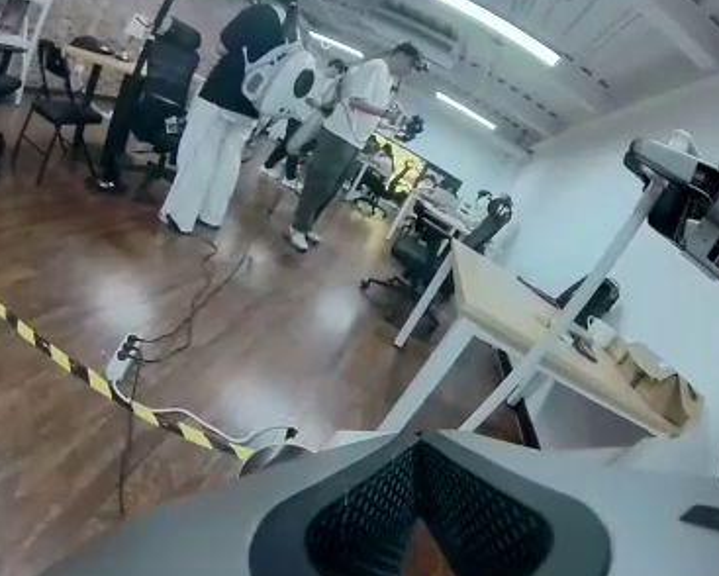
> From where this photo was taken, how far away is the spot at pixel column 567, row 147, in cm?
307.4 cm
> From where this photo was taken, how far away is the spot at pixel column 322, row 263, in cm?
229.3 cm
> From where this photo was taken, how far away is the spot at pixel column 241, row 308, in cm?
145.0 cm
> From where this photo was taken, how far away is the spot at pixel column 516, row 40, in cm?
170.4 cm
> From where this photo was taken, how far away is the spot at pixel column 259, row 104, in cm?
147.9 cm
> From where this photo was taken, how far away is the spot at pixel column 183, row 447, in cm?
79.3 cm
